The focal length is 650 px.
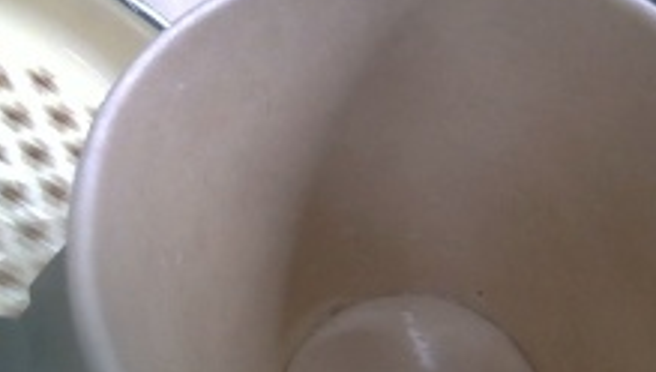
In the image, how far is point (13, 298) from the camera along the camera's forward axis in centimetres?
15.8

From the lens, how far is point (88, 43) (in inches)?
7.05

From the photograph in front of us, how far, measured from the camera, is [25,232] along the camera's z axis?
0.538 feet

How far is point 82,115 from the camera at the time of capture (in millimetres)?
180

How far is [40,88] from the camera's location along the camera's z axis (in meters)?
0.176

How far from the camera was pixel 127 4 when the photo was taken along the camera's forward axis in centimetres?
17.2
